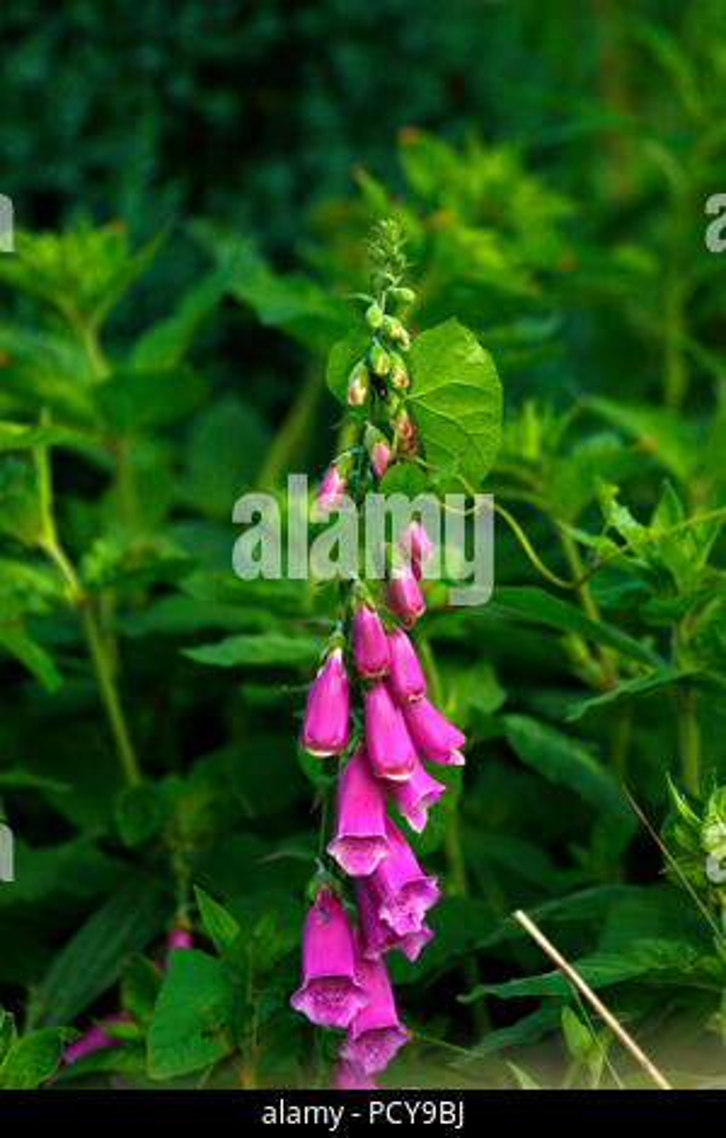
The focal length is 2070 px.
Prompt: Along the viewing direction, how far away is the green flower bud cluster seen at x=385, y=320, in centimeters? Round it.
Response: The green flower bud cluster seen at x=385, y=320 sits 70 cm from the camera.

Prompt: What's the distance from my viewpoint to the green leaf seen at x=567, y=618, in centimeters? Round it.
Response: In camera coordinates, the green leaf seen at x=567, y=618 has a depth of 78 cm.

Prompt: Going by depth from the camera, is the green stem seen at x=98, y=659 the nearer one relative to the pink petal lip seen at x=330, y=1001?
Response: no

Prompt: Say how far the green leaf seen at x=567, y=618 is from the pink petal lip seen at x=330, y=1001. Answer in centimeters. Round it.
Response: A straight line from the green leaf seen at x=567, y=618 to the pink petal lip seen at x=330, y=1001 would be 17 cm long.

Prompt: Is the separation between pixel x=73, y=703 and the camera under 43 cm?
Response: no

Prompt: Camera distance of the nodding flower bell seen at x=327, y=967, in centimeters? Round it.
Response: The z-distance from the camera to the nodding flower bell seen at x=327, y=967 is 71 cm.

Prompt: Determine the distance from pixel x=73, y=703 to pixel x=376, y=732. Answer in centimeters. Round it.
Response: Measured point to point, pixel x=73, y=703 and pixel x=376, y=732 are 39 cm apart.

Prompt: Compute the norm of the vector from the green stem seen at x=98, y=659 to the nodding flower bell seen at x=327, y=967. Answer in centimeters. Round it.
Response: The segment joining the green stem seen at x=98, y=659 and the nodding flower bell seen at x=327, y=967 has a length of 31 cm.

